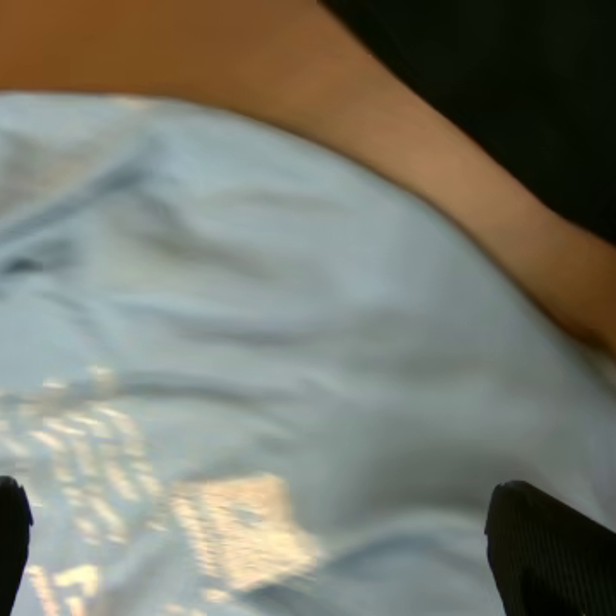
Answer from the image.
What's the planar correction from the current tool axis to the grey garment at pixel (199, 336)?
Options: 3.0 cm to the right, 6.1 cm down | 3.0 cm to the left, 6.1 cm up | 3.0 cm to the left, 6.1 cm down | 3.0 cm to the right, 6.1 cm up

3.0 cm to the left, 6.1 cm down

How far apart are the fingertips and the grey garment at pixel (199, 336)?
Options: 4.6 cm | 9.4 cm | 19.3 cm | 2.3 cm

19.3 cm

